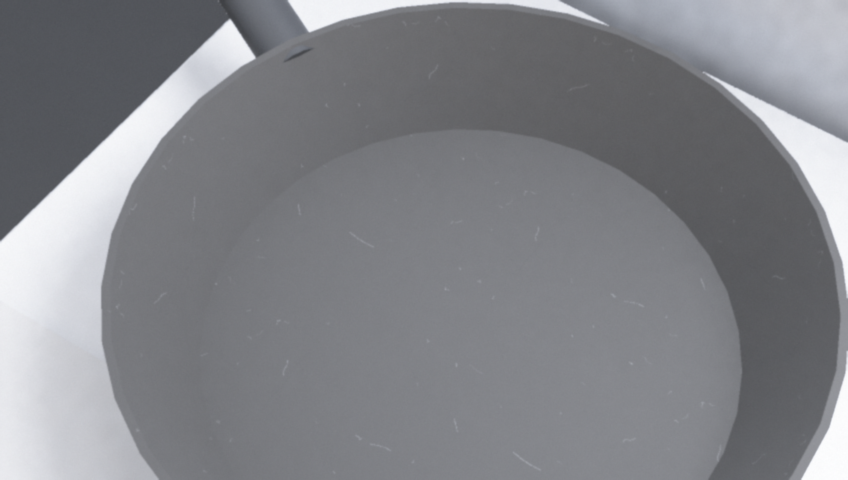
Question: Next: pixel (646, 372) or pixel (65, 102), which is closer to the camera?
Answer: That's pixel (646, 372).

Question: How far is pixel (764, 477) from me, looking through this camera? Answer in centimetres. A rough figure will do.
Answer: Roughly 47 centimeters.

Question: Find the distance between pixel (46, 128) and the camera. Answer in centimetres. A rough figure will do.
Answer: Somewhere near 155 centimeters.

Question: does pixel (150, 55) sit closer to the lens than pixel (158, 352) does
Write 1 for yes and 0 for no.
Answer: 0

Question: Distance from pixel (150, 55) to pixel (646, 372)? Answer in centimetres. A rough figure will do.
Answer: Around 117 centimeters.

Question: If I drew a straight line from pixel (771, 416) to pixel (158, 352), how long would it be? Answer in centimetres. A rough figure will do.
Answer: Best guess: 20 centimeters.

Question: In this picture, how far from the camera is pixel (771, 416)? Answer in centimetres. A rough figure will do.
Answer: It's about 50 centimeters away.

